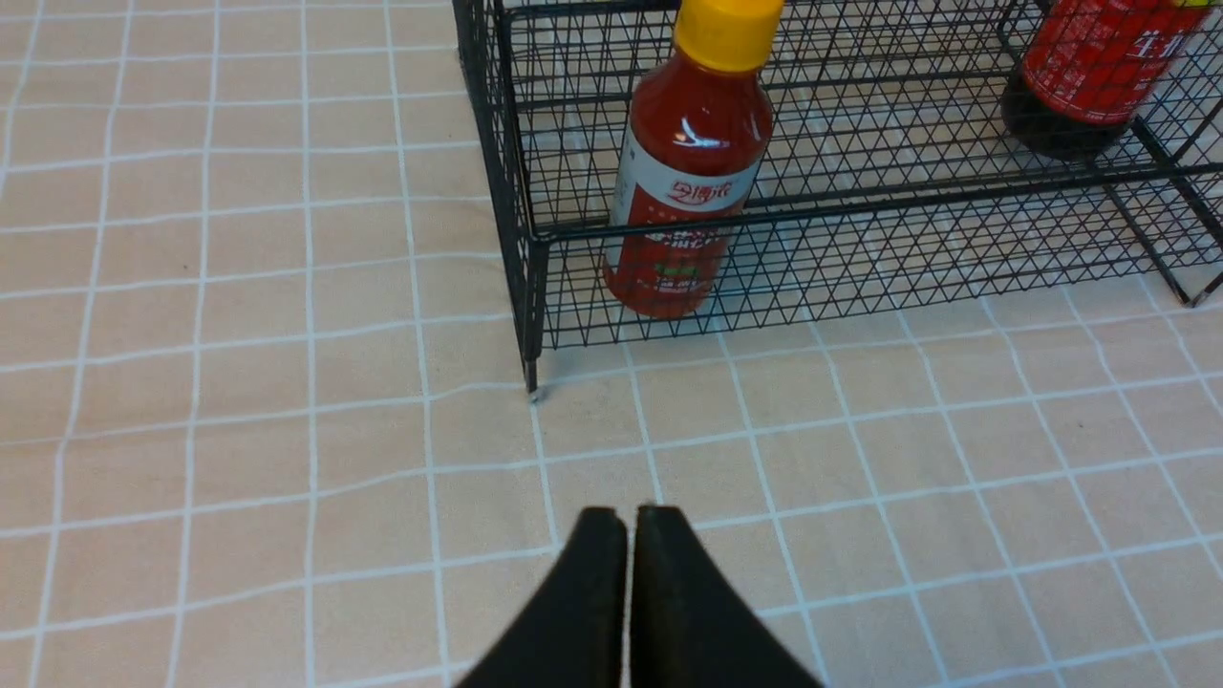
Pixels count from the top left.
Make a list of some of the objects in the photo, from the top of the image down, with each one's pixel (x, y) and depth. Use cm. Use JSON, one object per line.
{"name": "red sauce bottle", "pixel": [698, 130], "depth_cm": 29.4}
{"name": "black wire mesh rack", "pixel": [890, 176], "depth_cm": 49.5}

